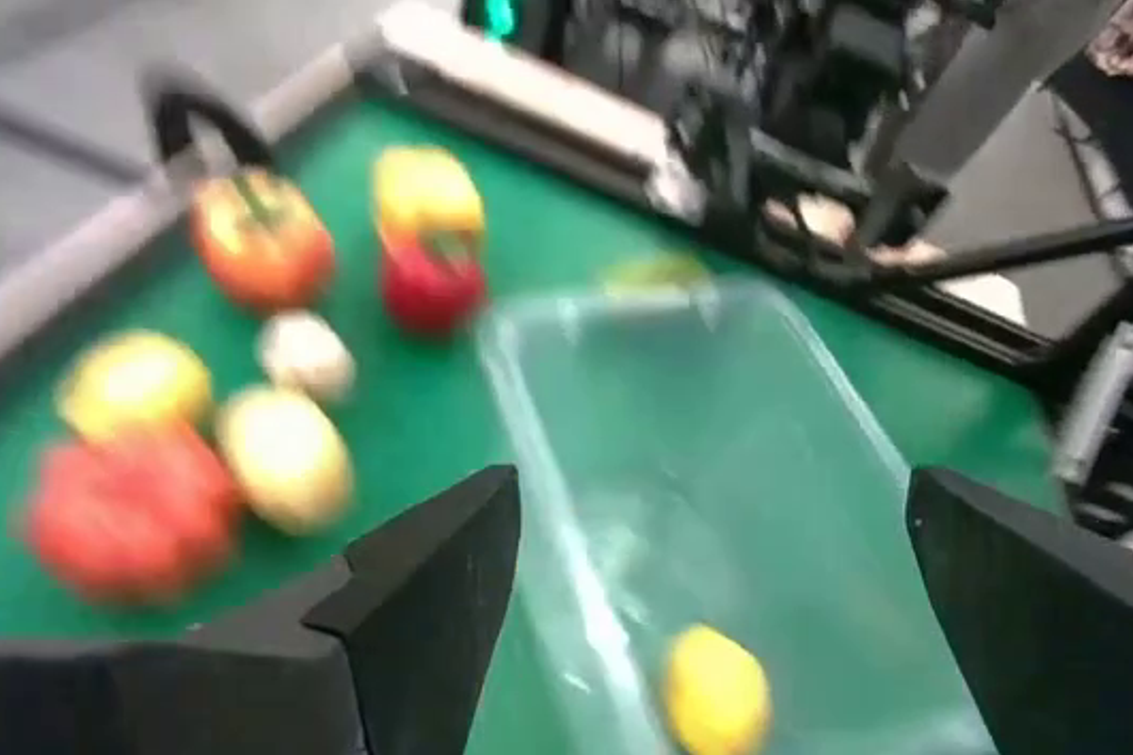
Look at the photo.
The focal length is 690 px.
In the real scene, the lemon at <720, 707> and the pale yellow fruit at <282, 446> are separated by 26.4 cm, point to point.
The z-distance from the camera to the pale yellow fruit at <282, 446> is 35.5 cm.
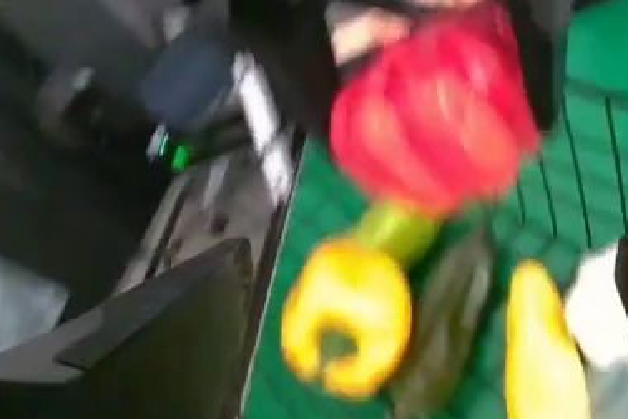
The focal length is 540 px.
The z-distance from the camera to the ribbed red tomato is 17.1 cm.
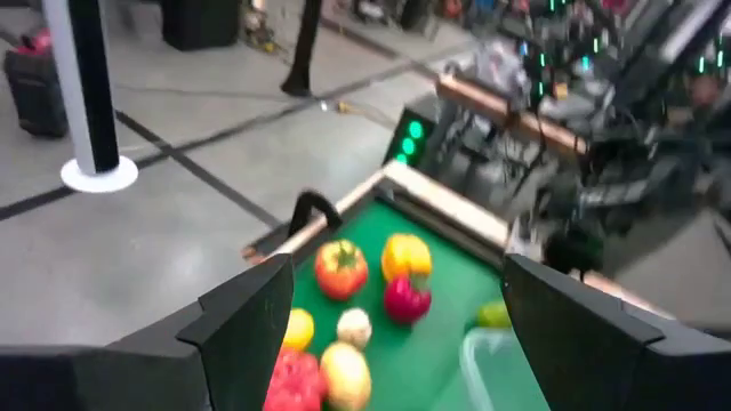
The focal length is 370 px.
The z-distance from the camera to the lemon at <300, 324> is 45.1 cm.
